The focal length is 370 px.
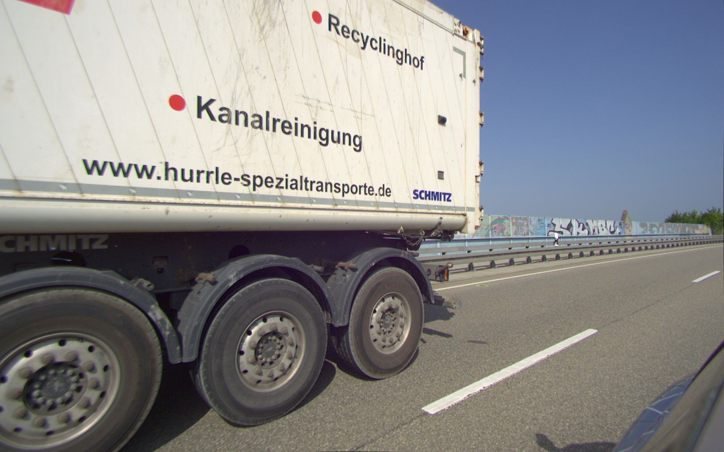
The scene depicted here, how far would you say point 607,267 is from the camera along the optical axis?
13190 mm

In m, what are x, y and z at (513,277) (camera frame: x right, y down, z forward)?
(4.43, 1.53, 10.64)

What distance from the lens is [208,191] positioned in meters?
2.40

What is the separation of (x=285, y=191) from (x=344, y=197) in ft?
1.62

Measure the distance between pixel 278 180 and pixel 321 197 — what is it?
52 centimetres

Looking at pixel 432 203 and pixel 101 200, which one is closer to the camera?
pixel 101 200

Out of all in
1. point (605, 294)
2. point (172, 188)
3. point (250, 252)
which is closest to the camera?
point (172, 188)

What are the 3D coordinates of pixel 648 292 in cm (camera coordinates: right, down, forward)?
(647, 152, 831)

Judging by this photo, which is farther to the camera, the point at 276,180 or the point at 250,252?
the point at 250,252

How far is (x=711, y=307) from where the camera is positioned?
690 centimetres

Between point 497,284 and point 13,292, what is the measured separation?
916 cm

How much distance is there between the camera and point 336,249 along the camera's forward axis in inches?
148

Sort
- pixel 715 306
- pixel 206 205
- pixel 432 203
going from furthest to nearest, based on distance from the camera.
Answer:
1. pixel 715 306
2. pixel 432 203
3. pixel 206 205

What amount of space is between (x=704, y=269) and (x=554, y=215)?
9.71 meters

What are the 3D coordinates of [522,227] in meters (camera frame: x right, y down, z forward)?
(8.87, 0.32, 20.07)

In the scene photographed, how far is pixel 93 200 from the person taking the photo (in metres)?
2.43

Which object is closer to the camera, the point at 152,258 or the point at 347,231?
the point at 152,258

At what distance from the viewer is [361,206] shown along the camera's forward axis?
12.1 feet

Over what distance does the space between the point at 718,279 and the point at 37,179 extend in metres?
14.7

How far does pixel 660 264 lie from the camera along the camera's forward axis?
14362 millimetres

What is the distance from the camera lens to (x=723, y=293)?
8.24 m

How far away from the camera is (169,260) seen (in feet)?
9.89

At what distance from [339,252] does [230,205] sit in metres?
1.19
